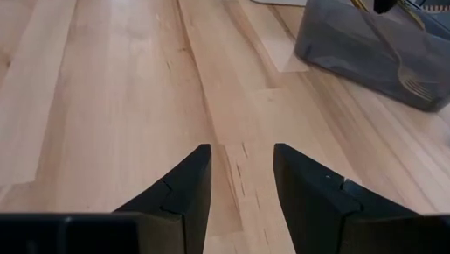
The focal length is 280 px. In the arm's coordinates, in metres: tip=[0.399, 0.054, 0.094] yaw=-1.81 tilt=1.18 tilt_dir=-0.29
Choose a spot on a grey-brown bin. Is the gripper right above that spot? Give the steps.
Grey-brown bin: pixel (379, 38)
Where the gripper would land: (216, 252)
Error right in the image ≈ 0.155 m
Error up in the image ≈ 0.185 m
Image right, in the arm's axes = (cos(yaw), sin(yaw)) = (cos(-1.81), sin(-1.81)) = (-0.237, -0.972)
Image up, in the arm's axes = (-sin(yaw), cos(yaw)) = (0.972, -0.237)
Move = error right × image right + error up × image up = 0.155 × (-0.237, -0.972) + 0.185 × (0.972, -0.237) = (0.143, -0.195) m
Goal = tip + move = (0.399, 0.054) + (0.143, -0.195) = (0.542, -0.141) m
Distance to move = √(0.143² + (-0.195)²) = 0.242 m
Lined up (within 0.02 m)? 0.242 ≥ 0.02, so no
